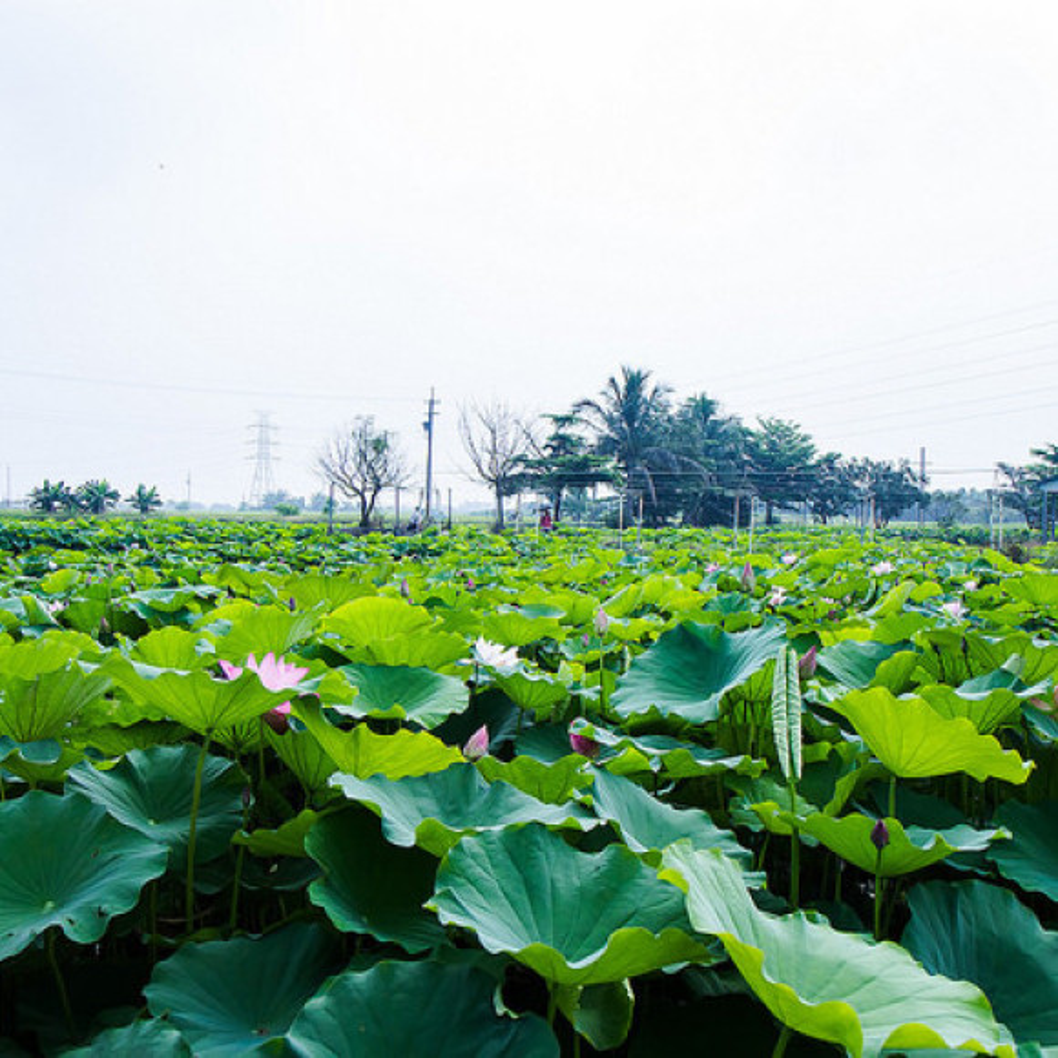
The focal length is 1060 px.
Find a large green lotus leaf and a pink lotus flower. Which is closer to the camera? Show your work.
Large green lotus leaf: at (562, 909), depth ≈ 179.6 cm
Pink lotus flower: at (272, 683), depth ≈ 223.3 cm
Depths: 179.6 < 223.3
Closer: large green lotus leaf
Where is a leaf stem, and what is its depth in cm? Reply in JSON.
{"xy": [194, 836], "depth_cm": 213.0}
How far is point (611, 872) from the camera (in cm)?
179.2
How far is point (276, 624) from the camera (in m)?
2.869
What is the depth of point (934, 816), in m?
2.410
